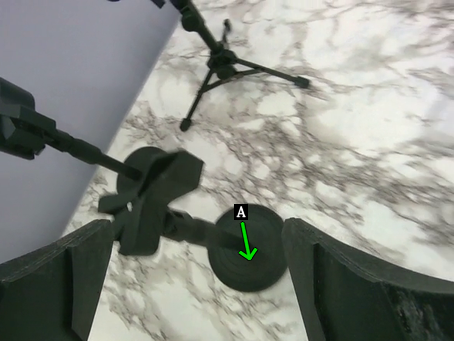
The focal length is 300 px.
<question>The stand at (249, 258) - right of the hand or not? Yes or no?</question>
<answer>yes</answer>
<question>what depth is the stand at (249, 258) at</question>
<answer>36.5 centimetres</answer>
